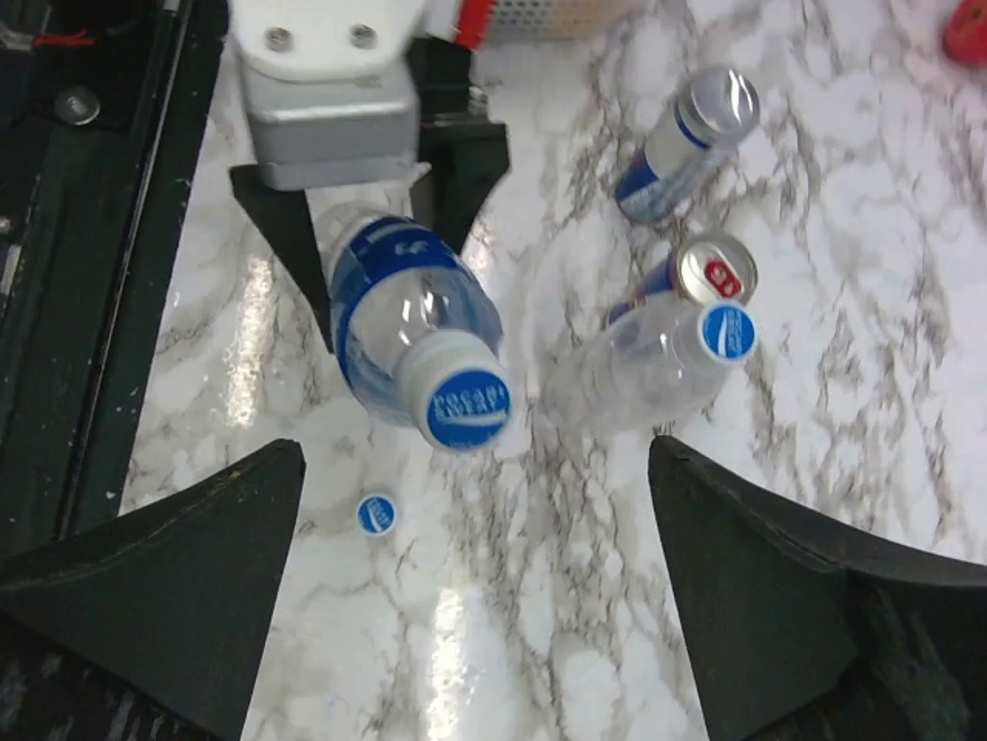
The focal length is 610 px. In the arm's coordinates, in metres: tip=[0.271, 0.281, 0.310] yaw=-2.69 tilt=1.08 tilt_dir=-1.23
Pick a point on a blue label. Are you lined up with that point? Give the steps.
Blue label: at (471, 405)
Spot straight below the gripper: (461, 459)
Offset right in the image ≈ 0.002 m
Offset up in the image ≈ 0.013 m
Image right, in the arm's axes = (cos(yaw), sin(yaw)) = (cos(-2.69), sin(-2.69)) = (-0.900, -0.436)
Image up, in the arm's axes = (-sin(yaw), cos(yaw)) = (0.436, -0.900)
Move = offset right × image right + offset up × image up = 0.002 × (-0.900, -0.436) + 0.013 × (0.436, -0.900) = (0.004, -0.013) m
Goal = tip + move = (0.271, 0.281) + (0.004, -0.013) = (0.275, 0.268) m
Length of the move = √(0.004² + (-0.013)²) = 0.014 m
Lined up (within 0.02 m)? 0.014 < 0.02, so yes
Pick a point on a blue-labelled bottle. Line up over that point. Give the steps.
Blue-labelled bottle: at (417, 331)
Spot straight below the gripper: (461, 459)
Offset right in the image ≈ -0.011 m
Offset up in the image ≈ 0.041 m
Image right, in the arm's axes = (cos(yaw), sin(yaw)) = (cos(-2.69), sin(-2.69)) = (-0.900, -0.436)
Image up, in the arm's axes = (-sin(yaw), cos(yaw)) = (0.436, -0.900)
Move = offset right × image right + offset up × image up = -0.011 × (-0.900, -0.436) + 0.041 × (0.436, -0.900) = (0.028, -0.032) m
Goal = tip + move = (0.271, 0.281) + (0.028, -0.032) = (0.299, 0.249) m
Length of the move = √(0.028² + (-0.032)²) = 0.043 m
Lined up before moving (within 0.02 m)? 0.043 ≥ 0.02, so no
